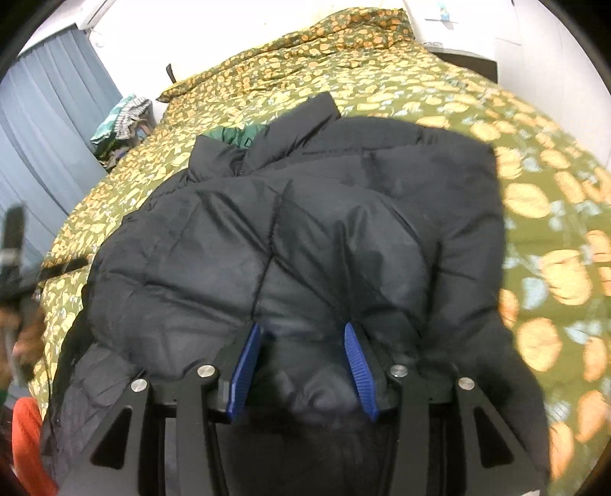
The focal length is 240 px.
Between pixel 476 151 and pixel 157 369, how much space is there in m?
0.270

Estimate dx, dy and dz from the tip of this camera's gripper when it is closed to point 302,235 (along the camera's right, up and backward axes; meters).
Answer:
(-0.001, 0.053, -0.003)

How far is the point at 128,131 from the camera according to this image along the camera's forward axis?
138.3 cm

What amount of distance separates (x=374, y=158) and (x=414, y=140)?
45 mm

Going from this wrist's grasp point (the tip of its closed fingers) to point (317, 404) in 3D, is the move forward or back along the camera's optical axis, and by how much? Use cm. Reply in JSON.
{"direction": "back", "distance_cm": 4.2}

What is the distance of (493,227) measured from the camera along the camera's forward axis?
99 mm

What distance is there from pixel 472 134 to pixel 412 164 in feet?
0.405

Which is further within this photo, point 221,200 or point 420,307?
point 221,200

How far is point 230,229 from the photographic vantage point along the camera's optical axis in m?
0.142

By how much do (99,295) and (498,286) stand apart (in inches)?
10.59

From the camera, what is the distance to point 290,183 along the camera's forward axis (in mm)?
163

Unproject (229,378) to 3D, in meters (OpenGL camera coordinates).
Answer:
(-0.024, -0.038, -0.070)

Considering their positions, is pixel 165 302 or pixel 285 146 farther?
pixel 285 146

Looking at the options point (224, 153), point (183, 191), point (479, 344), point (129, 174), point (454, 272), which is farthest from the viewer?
point (129, 174)

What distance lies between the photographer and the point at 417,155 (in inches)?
6.05

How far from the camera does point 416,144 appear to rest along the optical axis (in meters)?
0.163

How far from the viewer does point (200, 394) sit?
2.40 inches

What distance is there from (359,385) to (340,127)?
229 millimetres

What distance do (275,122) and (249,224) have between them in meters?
0.166

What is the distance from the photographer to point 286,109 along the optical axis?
0.373 meters

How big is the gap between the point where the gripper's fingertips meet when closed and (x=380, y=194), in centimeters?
9.1

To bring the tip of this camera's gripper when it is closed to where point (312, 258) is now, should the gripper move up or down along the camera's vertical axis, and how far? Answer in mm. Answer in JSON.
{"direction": "up", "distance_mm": 39}

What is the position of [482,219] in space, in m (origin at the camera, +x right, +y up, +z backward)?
(0.104, 0.026, -0.104)

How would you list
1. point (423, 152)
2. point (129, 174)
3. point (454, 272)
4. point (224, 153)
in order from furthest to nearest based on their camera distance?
point (129, 174)
point (224, 153)
point (423, 152)
point (454, 272)

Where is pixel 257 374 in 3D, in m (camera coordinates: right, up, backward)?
(-0.020, -0.050, -0.097)

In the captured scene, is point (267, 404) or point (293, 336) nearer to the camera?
point (267, 404)

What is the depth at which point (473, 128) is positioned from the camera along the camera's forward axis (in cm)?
17.8
